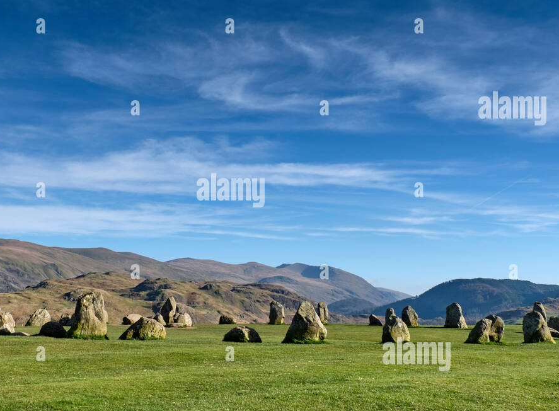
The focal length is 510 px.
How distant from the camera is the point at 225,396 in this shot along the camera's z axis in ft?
40.5

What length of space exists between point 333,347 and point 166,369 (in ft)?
36.7

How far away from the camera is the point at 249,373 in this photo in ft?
52.8

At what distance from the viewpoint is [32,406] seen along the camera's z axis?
1065cm

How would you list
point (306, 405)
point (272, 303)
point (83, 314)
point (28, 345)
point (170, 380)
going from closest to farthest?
point (306, 405), point (170, 380), point (28, 345), point (83, 314), point (272, 303)

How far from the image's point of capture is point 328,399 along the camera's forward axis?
11861 mm

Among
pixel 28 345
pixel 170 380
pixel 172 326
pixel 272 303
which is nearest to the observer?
pixel 170 380

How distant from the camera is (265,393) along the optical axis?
12719mm

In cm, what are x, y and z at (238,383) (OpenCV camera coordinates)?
(-118, 505, 1417)

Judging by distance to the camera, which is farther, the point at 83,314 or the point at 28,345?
the point at 83,314

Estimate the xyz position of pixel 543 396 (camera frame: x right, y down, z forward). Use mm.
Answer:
(6348, 4649, 12836)

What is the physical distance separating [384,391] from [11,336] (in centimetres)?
2223

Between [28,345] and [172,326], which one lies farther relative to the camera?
[172,326]

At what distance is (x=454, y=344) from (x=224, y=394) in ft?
64.1

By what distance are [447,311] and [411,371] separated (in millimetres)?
33977

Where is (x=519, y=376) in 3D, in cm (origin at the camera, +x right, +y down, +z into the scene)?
(725, 521, 1607)

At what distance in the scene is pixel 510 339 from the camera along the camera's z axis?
110 ft

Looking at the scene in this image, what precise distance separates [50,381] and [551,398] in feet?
44.1

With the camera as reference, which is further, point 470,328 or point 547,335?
point 470,328

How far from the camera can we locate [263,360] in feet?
66.7

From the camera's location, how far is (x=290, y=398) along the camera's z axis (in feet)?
39.7

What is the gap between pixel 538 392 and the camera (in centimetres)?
1340

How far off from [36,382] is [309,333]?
17254 millimetres
